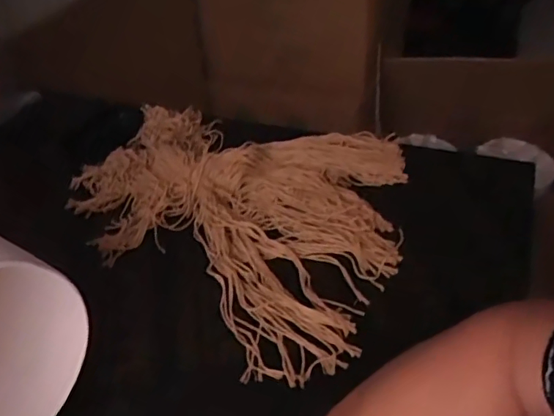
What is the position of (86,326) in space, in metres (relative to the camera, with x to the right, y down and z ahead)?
(-0.141, 0.087, 0.398)

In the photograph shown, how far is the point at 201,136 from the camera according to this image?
0.67 metres

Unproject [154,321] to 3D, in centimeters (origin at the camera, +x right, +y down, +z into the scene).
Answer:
(-10.8, 10.0, 47.2)

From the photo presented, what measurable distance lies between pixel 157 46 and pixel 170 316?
124.4cm

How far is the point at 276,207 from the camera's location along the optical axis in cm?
55.6

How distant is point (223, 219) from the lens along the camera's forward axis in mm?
531

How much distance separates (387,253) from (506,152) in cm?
81.7

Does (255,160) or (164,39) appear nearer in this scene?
(255,160)

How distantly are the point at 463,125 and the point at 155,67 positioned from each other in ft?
3.02

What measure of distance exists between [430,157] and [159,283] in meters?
0.33

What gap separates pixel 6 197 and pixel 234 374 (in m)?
0.42

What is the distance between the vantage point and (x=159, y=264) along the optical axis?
0.52 metres

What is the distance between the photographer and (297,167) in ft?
1.94

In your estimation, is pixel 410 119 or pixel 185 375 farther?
pixel 410 119

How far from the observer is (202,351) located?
44.5cm

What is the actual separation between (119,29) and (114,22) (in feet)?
0.12

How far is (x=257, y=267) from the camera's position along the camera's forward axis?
0.49 m

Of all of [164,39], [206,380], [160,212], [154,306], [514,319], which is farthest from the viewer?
[164,39]

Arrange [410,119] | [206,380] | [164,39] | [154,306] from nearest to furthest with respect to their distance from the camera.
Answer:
[206,380] → [154,306] → [410,119] → [164,39]

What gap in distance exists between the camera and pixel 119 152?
613mm

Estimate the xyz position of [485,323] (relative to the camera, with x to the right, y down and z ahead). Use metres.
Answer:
(0.135, 0.075, 0.349)

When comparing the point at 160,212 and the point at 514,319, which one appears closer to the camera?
the point at 514,319

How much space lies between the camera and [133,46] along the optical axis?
60.11 inches
